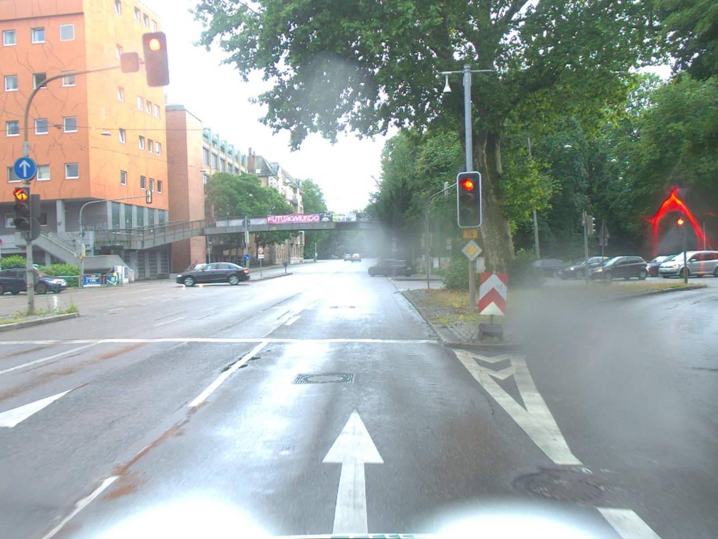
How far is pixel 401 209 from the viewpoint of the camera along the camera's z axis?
72987 mm

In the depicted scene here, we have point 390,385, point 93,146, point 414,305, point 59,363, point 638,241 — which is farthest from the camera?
point 638,241

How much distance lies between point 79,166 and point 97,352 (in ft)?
188

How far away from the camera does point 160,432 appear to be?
21.2ft

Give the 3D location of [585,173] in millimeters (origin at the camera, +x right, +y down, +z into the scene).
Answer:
(20463, -8301, 65760)

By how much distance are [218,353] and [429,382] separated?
173 inches

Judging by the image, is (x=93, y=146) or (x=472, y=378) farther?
(x=93, y=146)

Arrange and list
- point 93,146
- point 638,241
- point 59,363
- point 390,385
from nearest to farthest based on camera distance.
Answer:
point 390,385 → point 59,363 → point 93,146 → point 638,241

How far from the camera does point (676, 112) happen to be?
6507 centimetres

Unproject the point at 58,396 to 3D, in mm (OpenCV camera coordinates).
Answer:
(-3363, 1354, 8062)

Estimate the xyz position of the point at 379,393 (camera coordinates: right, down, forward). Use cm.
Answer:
(25, 138, 850)

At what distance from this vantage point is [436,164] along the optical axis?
6651cm

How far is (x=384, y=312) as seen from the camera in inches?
820

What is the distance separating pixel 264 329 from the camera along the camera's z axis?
1600 cm

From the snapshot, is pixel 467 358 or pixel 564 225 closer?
pixel 467 358

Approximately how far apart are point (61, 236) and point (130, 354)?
2267 inches

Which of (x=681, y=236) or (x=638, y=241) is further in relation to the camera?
(x=638, y=241)

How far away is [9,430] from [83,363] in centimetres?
438

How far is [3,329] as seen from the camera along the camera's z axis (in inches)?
643

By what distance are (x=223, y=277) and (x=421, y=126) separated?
17.5 m

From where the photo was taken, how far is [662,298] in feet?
91.3

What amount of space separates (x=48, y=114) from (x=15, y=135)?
358 cm

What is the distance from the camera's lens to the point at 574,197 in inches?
2567
